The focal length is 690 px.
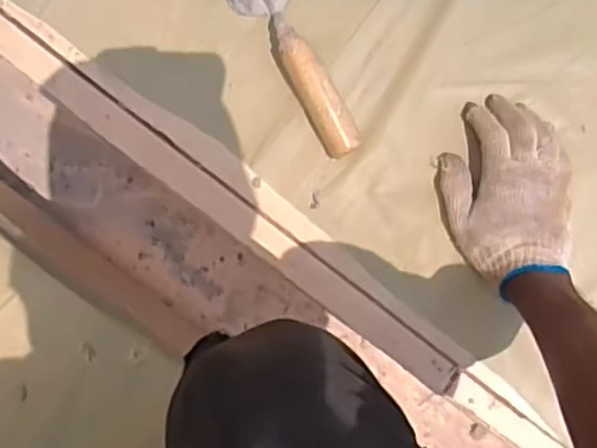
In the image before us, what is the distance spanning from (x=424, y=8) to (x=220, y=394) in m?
0.429

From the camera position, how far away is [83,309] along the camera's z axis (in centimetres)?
64.9

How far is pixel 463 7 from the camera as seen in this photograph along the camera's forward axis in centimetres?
63.4

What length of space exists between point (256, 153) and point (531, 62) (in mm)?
277

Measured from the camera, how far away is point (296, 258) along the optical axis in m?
0.649

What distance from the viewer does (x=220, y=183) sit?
0.648 m

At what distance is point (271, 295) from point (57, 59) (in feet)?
1.249

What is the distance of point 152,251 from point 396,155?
1.237 feet

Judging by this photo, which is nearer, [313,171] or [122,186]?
[313,171]

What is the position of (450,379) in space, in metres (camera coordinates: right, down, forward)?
(0.142, 0.144, 0.641)

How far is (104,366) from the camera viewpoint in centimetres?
64.9

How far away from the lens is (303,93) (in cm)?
61.1

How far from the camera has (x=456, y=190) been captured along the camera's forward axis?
24.06 inches

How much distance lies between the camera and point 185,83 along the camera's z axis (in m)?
0.798

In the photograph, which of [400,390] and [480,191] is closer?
[480,191]

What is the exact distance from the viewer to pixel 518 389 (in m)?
0.645

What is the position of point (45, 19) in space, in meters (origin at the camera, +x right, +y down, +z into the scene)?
(-0.236, -0.192, 0.648)

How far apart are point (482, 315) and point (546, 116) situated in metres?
0.198

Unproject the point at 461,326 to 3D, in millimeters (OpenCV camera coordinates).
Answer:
(153, 95, 642)

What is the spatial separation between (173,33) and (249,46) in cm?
7.2
